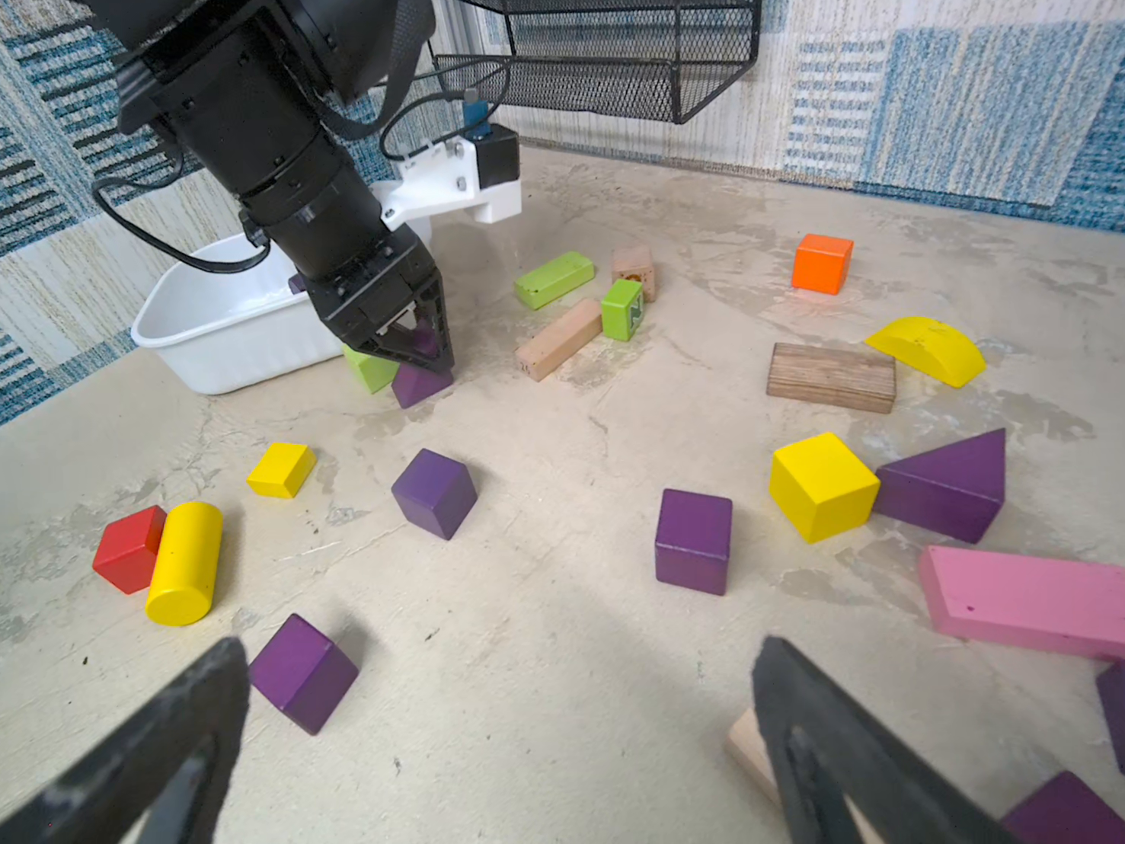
<question>what is distance of the yellow cube at (823, 484) to the camera
Use centimetres.</question>
<answer>About 22.4 cm.</answer>
<question>Would you mind estimating how wide the purple cube at (305, 674) is, in centimetres?</question>
<answer>About 3.9 cm.</answer>
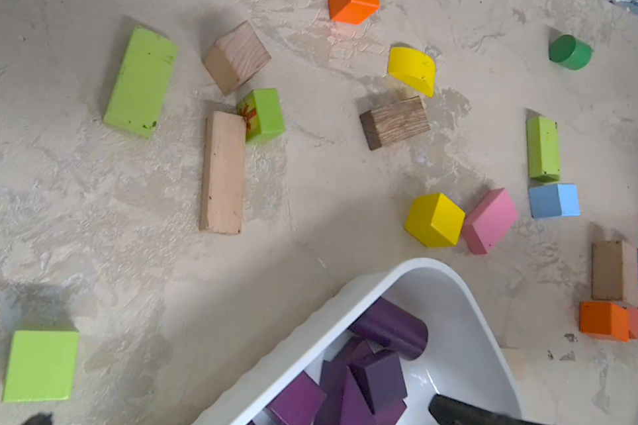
<question>what is distance of the lime-green block at (141, 87) to the camera
Use centimetres.</question>
<answer>About 26.9 cm.</answer>
